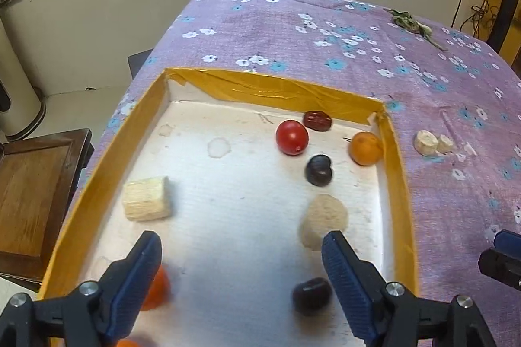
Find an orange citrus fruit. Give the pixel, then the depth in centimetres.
(365, 148), 22.0 centimetres

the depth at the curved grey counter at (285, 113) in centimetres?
can't see any curved grey counter

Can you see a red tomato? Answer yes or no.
yes

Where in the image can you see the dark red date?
(317, 120)

